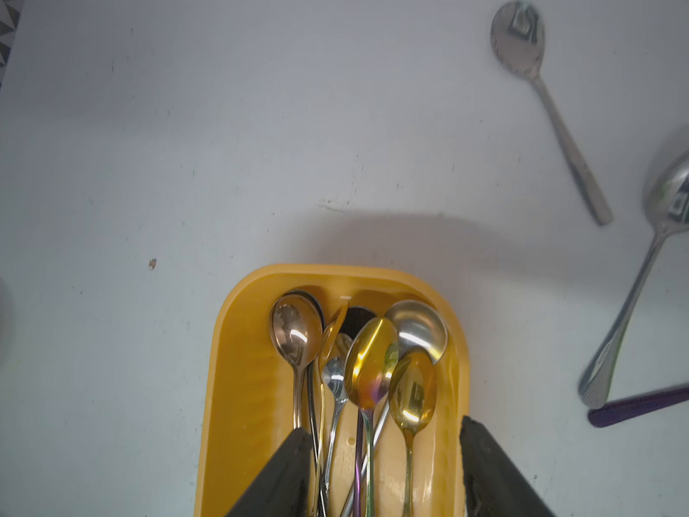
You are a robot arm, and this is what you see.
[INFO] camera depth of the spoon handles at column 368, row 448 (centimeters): 21.1
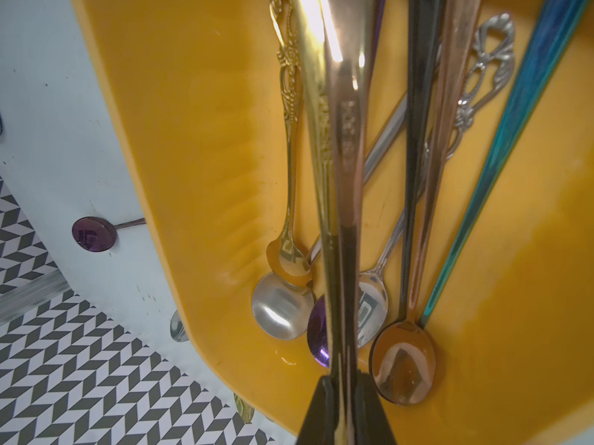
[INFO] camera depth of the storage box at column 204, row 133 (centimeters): 12.5
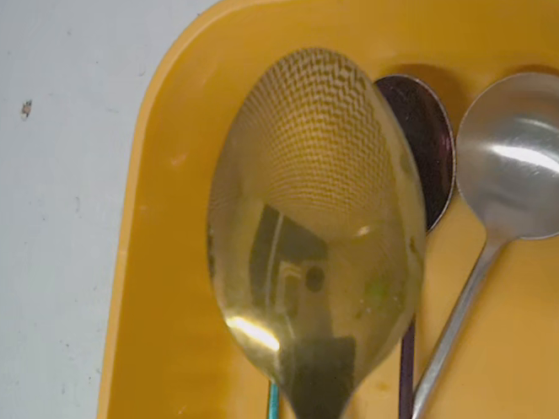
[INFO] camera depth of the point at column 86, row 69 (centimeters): 30.8
